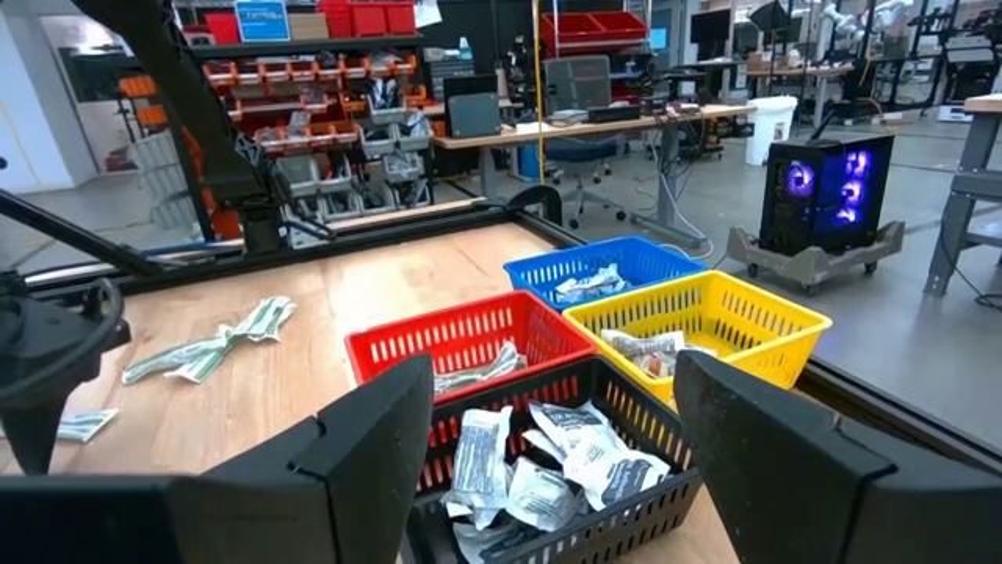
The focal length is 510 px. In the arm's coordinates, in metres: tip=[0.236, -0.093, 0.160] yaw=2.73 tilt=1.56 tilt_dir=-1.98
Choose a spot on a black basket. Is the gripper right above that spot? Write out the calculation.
Black basket: at (611, 531)
Going straight down, the gripper lands: below the picture
Error right in the picture ≈ 0.029 m
Error up in the picture ≈ 0.086 m
Picture right, in the arm's axes = (cos(yaw), sin(yaw)) = (cos(2.73), sin(2.73)) = (-0.916, 0.400)
Picture up, in the arm's axes = (-sin(yaw), cos(yaw)) = (-0.400, -0.916)
Move = error right · picture right + error up · picture up = 0.029 · (-0.916, 0.400) + 0.086 · (-0.400, -0.916) = (-0.061, -0.067) m
Goal = tip + move = (0.236, -0.093) + (-0.061, -0.067) = (0.175, -0.160) m
Distance to move = √((-0.061)² + (-0.067)²) = 0.091 m
Lined up (within 0.02 m)? 0.091 ≥ 0.02, so no
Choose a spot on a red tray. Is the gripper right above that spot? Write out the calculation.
Red tray: at (461, 334)
Going straight down, the gripper lands: below the picture
Error right in the picture ≈ -0.057 m
Error up in the picture ≈ 0.272 m
Picture right, in the arm's axes = (cos(yaw), sin(yaw)) = (cos(2.73), sin(2.73)) = (-0.916, 0.400)
Picture up, in the arm's axes = (-sin(yaw), cos(yaw)) = (-0.400, -0.916)
Move = error right · picture right + error up · picture up = -0.057 · (-0.916, 0.400) + 0.272 · (-0.400, -0.916) = (-0.057, -0.272) m
Goal = tip + move = (0.236, -0.093) + (-0.057, -0.272) = (0.179, -0.365) m
Distance to move = √((-0.057)² + (-0.272)²) = 0.278 m
Lined up (within 0.02 m)? 0.278 ≥ 0.02, so no
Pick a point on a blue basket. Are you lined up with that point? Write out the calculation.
Blue basket: at (648, 265)
Going straight down, the gripper lands: below the picture
Error right in the picture ≈ 0.122 m
Error up in the picture ≈ 0.382 m
Picture right, in the arm's axes = (cos(yaw), sin(yaw)) = (cos(2.73), sin(2.73)) = (-0.916, 0.400)
Picture up, in the arm's axes = (-sin(yaw), cos(yaw)) = (-0.400, -0.916)
Move = error right · picture right + error up · picture up = 0.122 · (-0.916, 0.400) + 0.382 · (-0.400, -0.916) = (-0.265, -0.301) m
Goal = tip + move = (0.236, -0.093) + (-0.265, -0.301) = (-0.029, -0.394) m
Distance to move = √((-0.265)² + (-0.301)²) = 0.401 m
Lined up (within 0.02 m)? 0.401 ≥ 0.02, so no
